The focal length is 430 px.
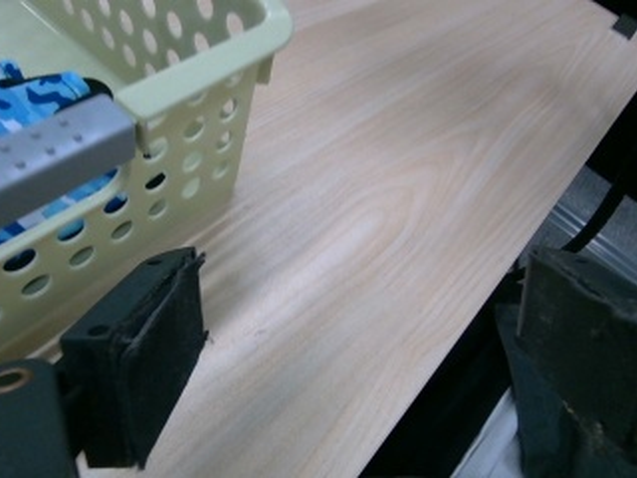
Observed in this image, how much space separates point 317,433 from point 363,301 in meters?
0.056

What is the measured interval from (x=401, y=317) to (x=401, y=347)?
0.013 m

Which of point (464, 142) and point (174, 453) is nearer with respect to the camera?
point (174, 453)

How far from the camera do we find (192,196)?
167mm

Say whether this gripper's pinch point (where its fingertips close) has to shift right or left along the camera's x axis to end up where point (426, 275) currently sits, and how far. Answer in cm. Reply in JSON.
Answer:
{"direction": "right", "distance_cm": 3.7}

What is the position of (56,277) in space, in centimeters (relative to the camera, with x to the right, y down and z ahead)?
(-8.1, 1.2, 13.5)

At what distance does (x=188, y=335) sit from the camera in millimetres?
90

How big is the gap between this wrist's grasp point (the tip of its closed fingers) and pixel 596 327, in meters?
0.055

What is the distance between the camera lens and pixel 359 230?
20.2 cm

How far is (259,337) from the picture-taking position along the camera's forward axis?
0.530ft

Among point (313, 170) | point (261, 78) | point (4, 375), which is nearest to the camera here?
point (4, 375)

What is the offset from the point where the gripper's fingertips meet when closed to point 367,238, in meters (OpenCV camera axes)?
(0.010, -0.008, 0.087)

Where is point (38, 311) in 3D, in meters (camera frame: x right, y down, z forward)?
(-0.090, 0.023, 0.141)

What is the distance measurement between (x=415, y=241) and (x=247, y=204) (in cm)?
8.0

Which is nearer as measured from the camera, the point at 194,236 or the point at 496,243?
the point at 194,236

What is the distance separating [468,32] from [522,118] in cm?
9.5

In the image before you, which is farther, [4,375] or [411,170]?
[411,170]

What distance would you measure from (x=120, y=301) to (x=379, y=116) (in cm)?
20.9

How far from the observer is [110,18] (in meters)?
0.189

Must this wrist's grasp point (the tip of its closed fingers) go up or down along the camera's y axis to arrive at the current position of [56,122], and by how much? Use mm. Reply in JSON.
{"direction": "up", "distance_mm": 32}

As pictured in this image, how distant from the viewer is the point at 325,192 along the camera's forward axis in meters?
0.210

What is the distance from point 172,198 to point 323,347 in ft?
0.259

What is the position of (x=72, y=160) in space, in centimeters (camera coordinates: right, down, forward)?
(-5.0, -1.6, 8.9)

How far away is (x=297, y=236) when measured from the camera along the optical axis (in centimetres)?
19.1

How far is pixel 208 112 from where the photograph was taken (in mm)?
137

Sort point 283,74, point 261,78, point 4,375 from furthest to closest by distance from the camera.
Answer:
point 283,74 > point 261,78 > point 4,375

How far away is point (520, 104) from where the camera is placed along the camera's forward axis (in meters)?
0.296
